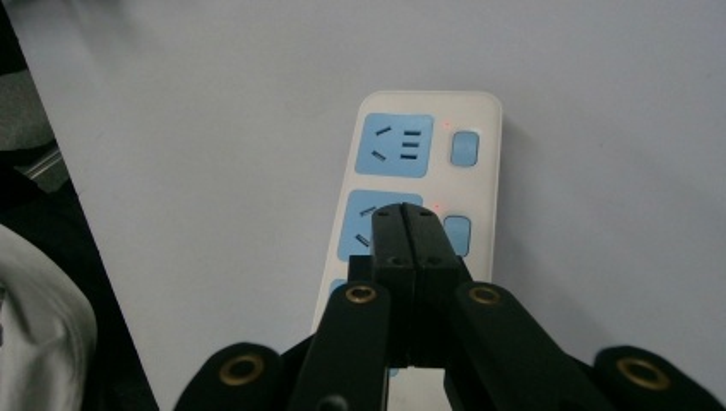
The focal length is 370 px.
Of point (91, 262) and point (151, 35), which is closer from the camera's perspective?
point (151, 35)

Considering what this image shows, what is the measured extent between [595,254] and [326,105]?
166mm

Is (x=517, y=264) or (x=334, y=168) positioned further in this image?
(x=334, y=168)

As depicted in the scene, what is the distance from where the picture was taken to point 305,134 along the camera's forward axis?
22.8 cm

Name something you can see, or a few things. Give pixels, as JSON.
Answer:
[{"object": "small blue switch", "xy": [458, 235]}]

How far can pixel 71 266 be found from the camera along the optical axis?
14.32 inches

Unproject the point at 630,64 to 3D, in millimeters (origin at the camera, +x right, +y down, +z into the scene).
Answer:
(142, -74, 195)

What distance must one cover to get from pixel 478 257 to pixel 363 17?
18.5 centimetres

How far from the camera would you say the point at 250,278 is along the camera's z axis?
20.3 centimetres

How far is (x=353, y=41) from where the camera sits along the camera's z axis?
245 mm

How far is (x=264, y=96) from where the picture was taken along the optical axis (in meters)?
0.247

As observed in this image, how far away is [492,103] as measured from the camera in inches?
6.84

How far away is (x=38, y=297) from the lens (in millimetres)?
323

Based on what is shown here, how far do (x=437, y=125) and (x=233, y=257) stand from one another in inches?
5.17

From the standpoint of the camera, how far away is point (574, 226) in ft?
0.571

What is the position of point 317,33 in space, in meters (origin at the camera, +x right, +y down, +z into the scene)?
(-0.031, -0.118, 0.256)

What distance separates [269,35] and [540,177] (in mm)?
206

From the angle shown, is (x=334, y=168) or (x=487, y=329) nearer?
(x=487, y=329)
